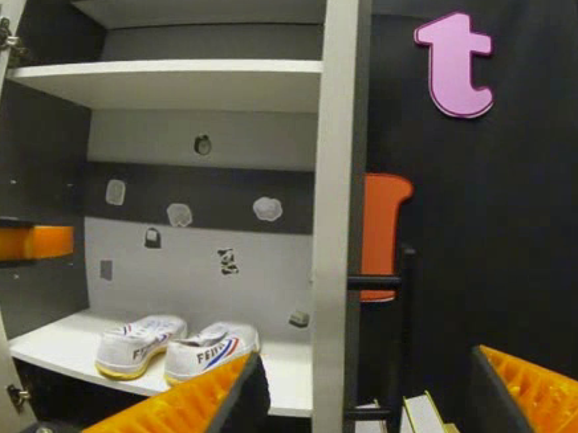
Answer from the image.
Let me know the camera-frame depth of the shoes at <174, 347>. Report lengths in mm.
549 mm
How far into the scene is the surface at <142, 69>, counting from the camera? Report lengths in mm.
508 mm
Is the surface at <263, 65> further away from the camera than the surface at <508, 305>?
Nope
